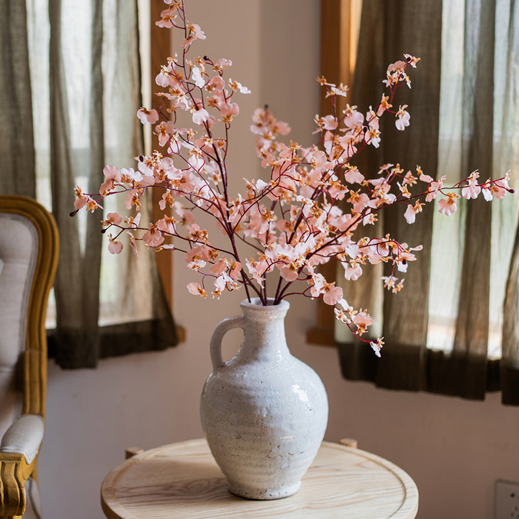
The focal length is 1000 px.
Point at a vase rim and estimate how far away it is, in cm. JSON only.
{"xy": [263, 307], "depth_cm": 154.6}
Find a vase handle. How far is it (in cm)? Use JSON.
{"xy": [219, 337], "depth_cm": 159.8}
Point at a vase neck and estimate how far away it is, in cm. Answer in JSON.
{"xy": [264, 331], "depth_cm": 155.6}
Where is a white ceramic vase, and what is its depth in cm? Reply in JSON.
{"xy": [263, 406], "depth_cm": 151.1}
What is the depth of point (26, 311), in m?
1.916
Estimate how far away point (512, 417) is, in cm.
201.4
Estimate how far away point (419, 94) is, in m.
1.995
